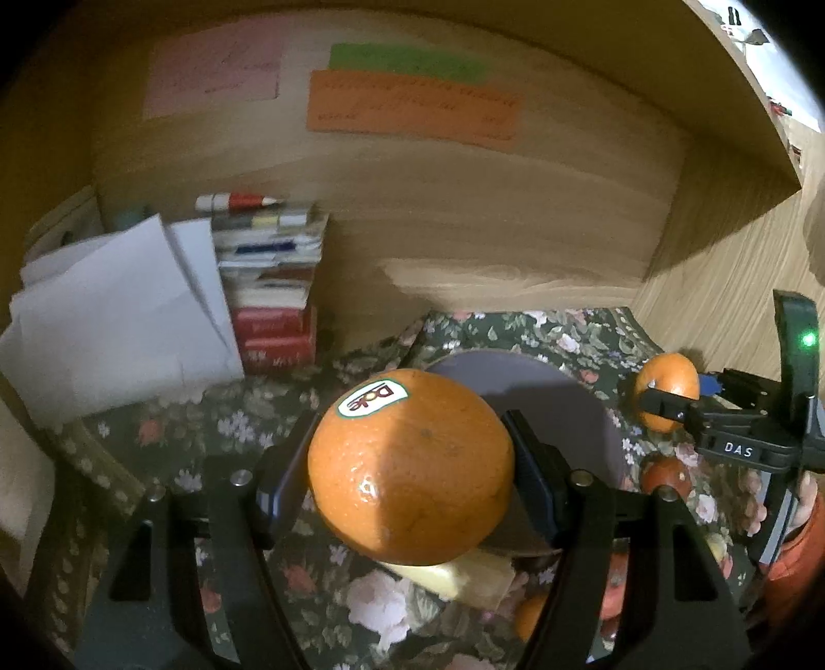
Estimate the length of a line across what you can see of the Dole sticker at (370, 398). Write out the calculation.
Actual size ≈ 2.0 cm
Endpoints: (338, 413), (401, 384)
Size in pixels = √((401 - 338)² + (413 - 384)²) = 69 px
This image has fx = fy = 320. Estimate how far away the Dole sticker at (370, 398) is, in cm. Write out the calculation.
Distance from the camera = focal length × actual size / size in pixels = 320 × 2.0 / 69 = 9.3 cm
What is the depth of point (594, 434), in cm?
23.6
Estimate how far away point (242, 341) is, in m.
0.236
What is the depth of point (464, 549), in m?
0.075
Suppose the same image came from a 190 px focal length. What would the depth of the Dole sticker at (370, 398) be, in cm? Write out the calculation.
Distance from the camera = focal length × actual size / size in pixels = 190 × 2.0 / 69 = 5.5 cm
